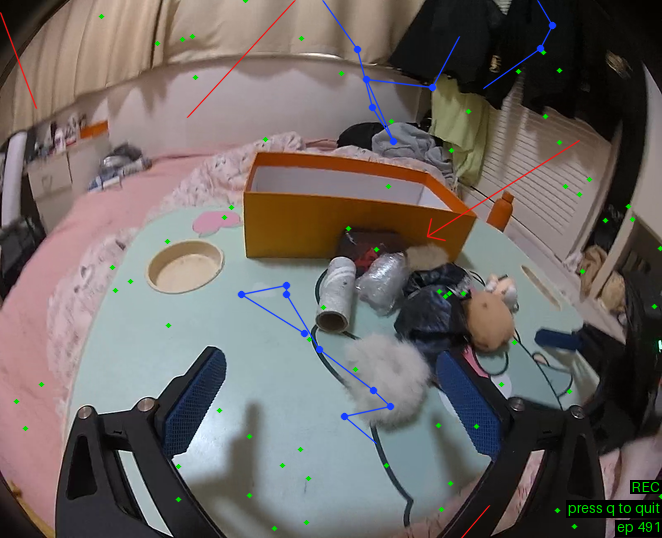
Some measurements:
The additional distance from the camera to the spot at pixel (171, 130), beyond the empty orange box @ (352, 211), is 815mm.
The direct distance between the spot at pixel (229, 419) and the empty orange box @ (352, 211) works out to 182mm.
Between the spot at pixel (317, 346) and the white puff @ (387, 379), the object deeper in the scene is the spot at pixel (317, 346).
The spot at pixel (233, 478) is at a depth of 95mm.
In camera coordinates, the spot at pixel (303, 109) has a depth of 1152mm.
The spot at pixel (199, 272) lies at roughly 212mm from the camera.
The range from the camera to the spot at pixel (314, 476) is 104mm.
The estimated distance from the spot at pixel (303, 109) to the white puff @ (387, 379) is 1416mm.
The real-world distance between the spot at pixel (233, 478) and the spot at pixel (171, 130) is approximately 1538mm.
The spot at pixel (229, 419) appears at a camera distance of 121mm.
